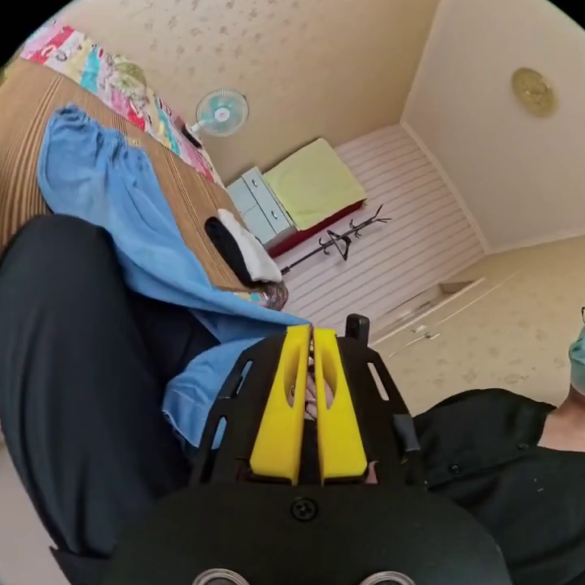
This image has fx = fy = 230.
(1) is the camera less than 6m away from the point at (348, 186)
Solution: yes
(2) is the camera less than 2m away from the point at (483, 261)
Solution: no
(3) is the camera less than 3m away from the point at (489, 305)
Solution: yes
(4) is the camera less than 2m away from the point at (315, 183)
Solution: no
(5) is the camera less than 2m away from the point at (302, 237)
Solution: no
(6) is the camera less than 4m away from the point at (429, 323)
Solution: yes
